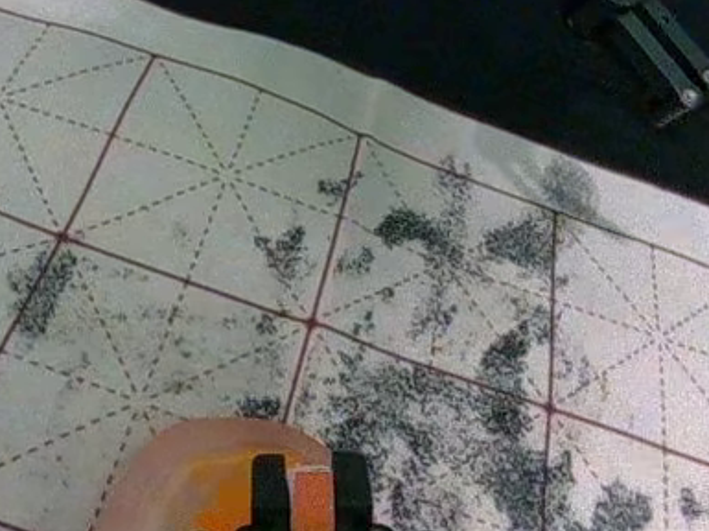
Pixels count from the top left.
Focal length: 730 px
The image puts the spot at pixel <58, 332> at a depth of 0.240m.
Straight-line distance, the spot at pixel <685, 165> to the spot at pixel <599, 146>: 0.050m.
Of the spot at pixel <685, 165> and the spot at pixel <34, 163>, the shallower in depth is the spot at pixel <34, 163>.
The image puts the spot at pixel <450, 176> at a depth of 0.334m.
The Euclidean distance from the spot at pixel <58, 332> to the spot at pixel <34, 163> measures 0.073m.
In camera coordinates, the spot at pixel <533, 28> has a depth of 0.410m.
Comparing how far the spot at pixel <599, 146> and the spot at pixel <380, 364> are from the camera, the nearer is the spot at pixel <380, 364>.
